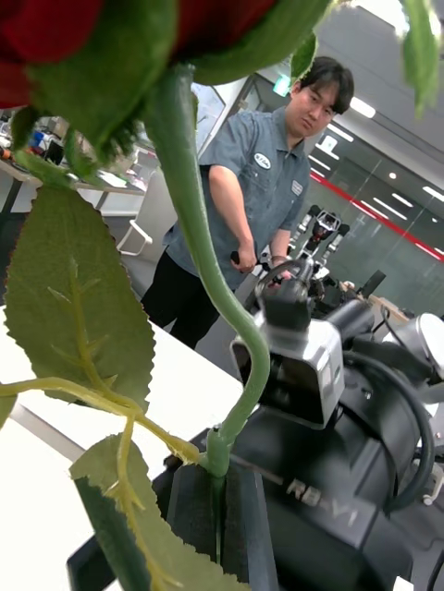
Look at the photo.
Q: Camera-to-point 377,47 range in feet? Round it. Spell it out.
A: eleven feet
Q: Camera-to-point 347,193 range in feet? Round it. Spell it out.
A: fifteen feet
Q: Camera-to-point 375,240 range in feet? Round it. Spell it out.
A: fifteen feet
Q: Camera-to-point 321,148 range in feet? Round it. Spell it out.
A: fifteen feet
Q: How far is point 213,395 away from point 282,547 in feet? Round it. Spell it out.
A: two feet
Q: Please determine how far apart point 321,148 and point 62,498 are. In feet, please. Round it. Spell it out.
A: sixteen feet
